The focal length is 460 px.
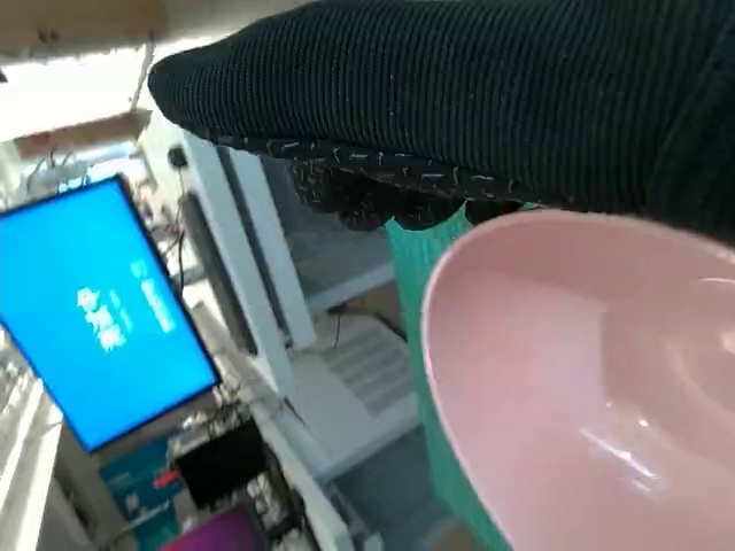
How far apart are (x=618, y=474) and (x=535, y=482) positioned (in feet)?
0.095

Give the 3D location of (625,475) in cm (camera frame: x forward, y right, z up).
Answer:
(16.6, 9.3, -7.3)

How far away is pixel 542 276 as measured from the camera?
0.144 metres

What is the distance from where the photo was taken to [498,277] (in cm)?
14.6

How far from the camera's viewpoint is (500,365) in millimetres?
168

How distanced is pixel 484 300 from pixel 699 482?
90 millimetres

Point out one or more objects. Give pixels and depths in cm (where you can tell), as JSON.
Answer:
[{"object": "glove", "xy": [482, 105]}, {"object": "bowl", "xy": [597, 379], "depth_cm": 17.0}]

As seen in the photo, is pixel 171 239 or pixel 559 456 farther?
pixel 171 239

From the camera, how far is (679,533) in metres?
0.146

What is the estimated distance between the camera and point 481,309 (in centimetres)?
15.6

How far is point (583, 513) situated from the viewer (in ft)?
0.543

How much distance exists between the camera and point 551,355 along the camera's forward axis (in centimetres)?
16.9

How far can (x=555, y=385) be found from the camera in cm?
17.4

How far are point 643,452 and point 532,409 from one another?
0.131 feet

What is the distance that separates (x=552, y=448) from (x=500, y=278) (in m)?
0.077

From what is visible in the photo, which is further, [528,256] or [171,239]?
[171,239]

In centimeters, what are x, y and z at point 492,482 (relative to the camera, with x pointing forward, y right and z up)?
(17.5, 4.8, -8.0)
